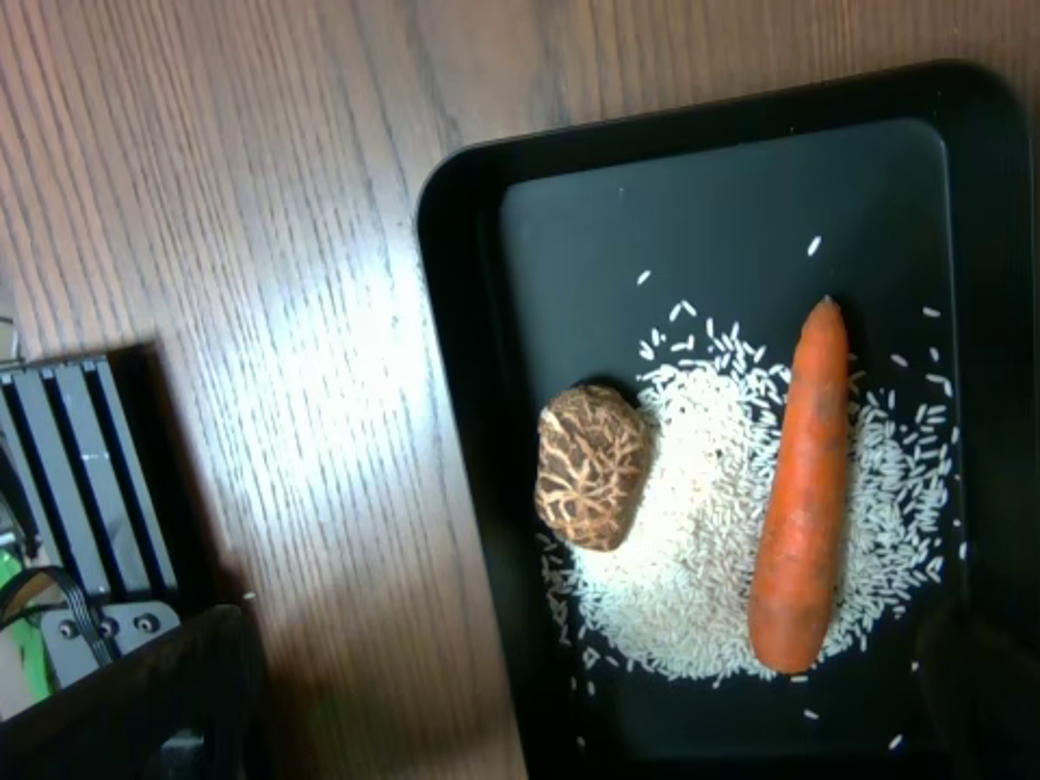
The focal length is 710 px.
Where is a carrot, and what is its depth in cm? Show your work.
Location: (798, 549)
Endpoints: (780, 670), (839, 311)
Size in the image = √((839 − 780)² + (670 − 311)²) = 364 px
Actual size ≈ 13.2 cm
Depth = focal length × actual size ÷ size in the image = 710 × 13.2 ÷ 364 = 25.7 cm
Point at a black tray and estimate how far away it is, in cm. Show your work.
Location: (876, 163)
Endpoints: (475, 501), (1034, 401)
Size in the image = √((1034 − 475)² + (501 − 401)²) = 568 px
Actual size ≈ 18.8 cm
Depth = focal length × actual size ÷ size in the image = 710 × 18.8 ÷ 568 = 23.5 cm
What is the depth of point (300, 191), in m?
0.27
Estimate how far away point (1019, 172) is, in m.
0.20
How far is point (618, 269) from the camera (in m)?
0.26
